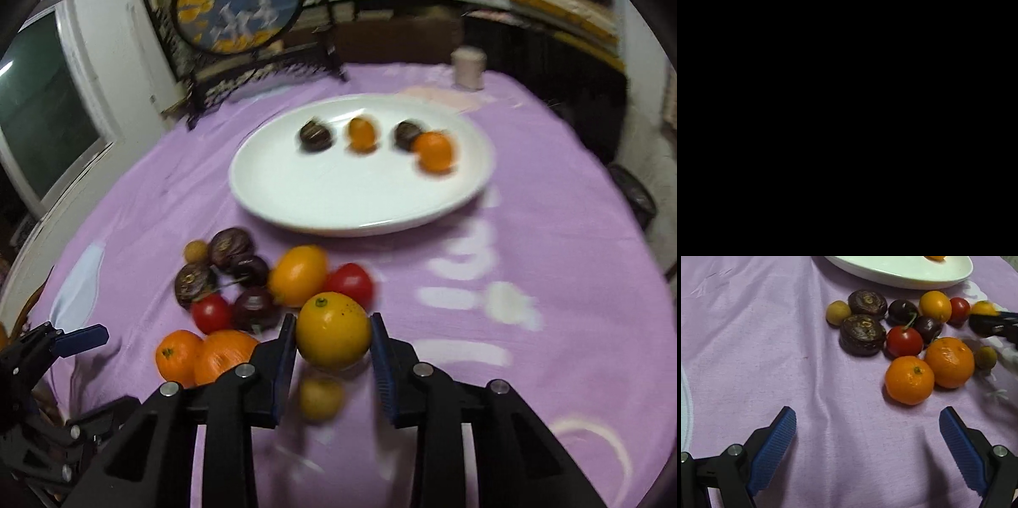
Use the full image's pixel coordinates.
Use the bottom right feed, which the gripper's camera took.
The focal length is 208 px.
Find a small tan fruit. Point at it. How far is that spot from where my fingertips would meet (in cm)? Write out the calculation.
Where the fingertips would meet: pixel (866, 406), depth ≈ 13.1 cm
Small tan fruit: pixel (838, 312), depth ≈ 18.8 cm
Forward = object depth - fingertip depth = 18.8 - 13.1 = 5.7 cm
Right of the fingertips ≈ -2.6 cm
Down from the fingertips ≈ -7.2 cm
Straight-line distance = sqrt(forward^2 + right^2 + down^2) = sqrt(5.7^2 + (-2.6)^2 + (-7.2)^2) = 9.5 cm
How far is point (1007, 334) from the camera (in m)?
0.128
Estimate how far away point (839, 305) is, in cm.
19.0
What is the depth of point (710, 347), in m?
0.154
